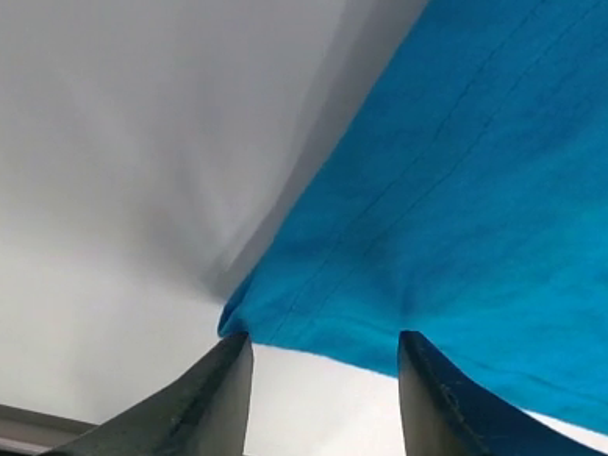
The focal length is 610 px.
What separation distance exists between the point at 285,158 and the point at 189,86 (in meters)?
0.021

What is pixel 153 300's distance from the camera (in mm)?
152

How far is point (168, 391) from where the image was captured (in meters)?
0.103

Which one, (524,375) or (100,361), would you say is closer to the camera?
(524,375)

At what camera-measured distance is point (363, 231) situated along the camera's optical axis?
11.8 centimetres

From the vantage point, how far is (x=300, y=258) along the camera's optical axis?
0.127m

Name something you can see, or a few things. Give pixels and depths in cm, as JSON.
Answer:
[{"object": "blue t-shirt", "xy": [574, 128], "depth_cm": 9.3}]

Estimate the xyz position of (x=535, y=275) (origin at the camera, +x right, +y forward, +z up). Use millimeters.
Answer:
(47, 123, -10)

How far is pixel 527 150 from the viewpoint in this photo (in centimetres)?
9.7

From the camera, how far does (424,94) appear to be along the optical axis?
90 millimetres

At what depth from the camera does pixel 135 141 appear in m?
0.111

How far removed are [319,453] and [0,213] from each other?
0.491 feet

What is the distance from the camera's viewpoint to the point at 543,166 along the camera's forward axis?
3.90 inches

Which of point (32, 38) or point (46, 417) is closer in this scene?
point (32, 38)

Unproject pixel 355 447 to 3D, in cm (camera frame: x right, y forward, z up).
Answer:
(1.9, 22.1, -8.2)

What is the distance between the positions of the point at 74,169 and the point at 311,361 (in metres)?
0.085

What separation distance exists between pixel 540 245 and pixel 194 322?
0.288 ft

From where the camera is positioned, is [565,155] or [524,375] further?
[524,375]
